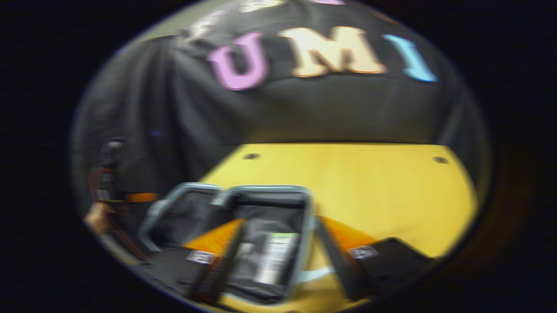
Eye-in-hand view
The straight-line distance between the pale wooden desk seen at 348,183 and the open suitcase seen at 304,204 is 17.3 cm.
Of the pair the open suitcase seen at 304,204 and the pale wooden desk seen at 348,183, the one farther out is the pale wooden desk.
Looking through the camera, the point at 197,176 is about 92.1 cm away.
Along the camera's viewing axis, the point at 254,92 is 54.9 cm out.
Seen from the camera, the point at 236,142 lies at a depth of 75.9 cm.
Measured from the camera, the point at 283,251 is 22.1 cm away.
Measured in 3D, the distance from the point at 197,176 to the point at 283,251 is 93.9 cm.
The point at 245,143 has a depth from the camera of 74.5 cm.
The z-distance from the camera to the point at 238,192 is 34.2 cm.
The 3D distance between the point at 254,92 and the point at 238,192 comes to 48.3 cm.
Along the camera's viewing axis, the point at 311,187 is 40.2 cm out.
